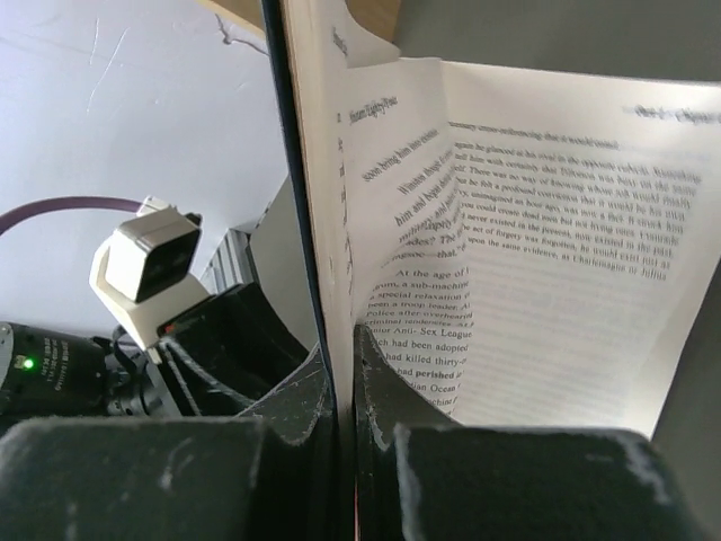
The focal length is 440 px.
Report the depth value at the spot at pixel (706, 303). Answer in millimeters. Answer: about 199mm
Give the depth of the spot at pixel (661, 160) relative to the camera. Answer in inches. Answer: about 8.1in
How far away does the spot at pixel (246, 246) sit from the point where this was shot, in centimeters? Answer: about 66.9cm
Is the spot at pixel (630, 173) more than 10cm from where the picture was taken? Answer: yes
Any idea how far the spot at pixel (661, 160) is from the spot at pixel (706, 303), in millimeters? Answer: about 69mm
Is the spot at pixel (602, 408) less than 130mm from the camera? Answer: no
